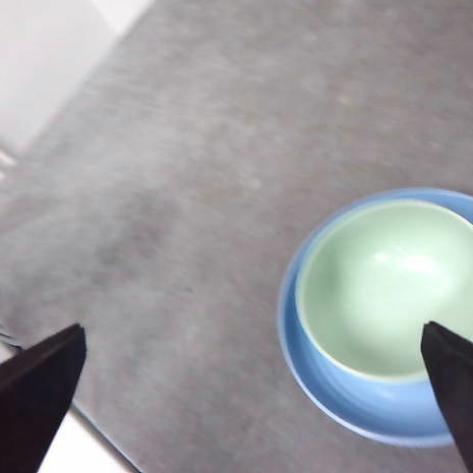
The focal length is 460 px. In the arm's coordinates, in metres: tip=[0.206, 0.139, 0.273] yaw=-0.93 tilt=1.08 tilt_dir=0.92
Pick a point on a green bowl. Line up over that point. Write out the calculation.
Green bowl: at (398, 286)
Going straight down, the gripper lands: below the image
Gap right in the image ≈ 0.006 m
Gap up in the image ≈ 0.137 m
Image right, in the arm's axes = (cos(yaw), sin(yaw)) = (cos(-0.93), sin(-0.93)) = (0.598, -0.802)
Image up, in the arm's axes = (-sin(yaw), cos(yaw)) = (0.802, 0.598)
Move = gap right · image right + gap up · image up = 0.006 · (0.598, -0.802) + 0.137 · (0.802, 0.598) = (0.113, 0.077) m
Target = tip + move = (0.206, 0.139) + (0.113, 0.077) = (0.319, 0.216) m
Distance to move = √(0.113² + 0.077²) = 0.137 m
Lined up to begin with (within 0.02 m)? 0.137 ≥ 0.02, so no
